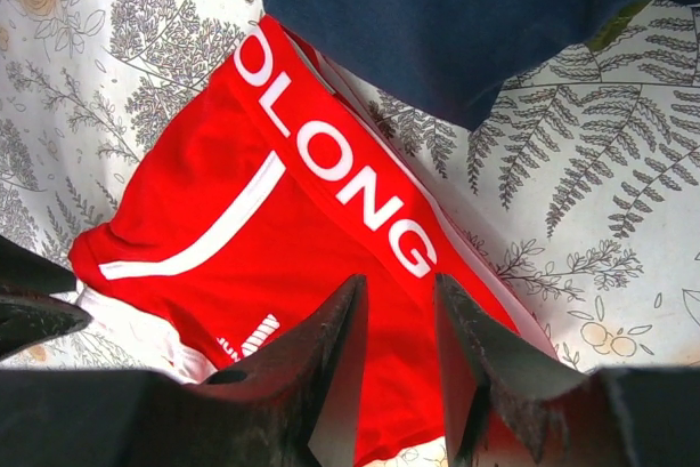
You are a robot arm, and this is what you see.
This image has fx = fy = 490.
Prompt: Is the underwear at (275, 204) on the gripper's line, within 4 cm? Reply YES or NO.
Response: NO.

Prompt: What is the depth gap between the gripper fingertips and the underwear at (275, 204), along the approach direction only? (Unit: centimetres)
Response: 5.9

